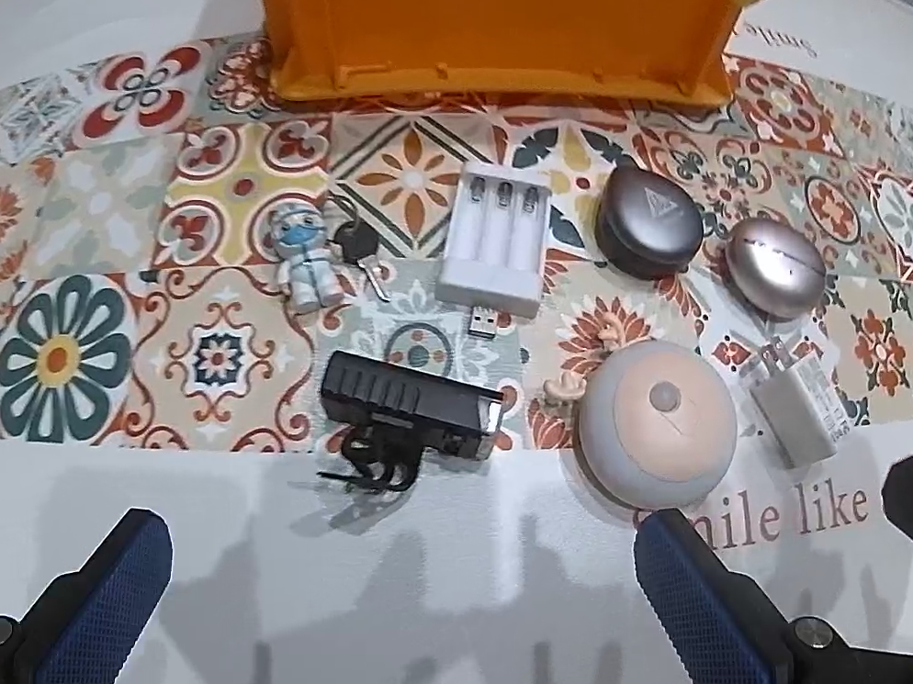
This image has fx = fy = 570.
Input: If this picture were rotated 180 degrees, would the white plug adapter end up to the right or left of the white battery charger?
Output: Left.
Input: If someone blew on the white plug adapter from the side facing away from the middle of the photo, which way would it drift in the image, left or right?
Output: Left.
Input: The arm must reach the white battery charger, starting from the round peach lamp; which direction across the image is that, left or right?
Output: Left.
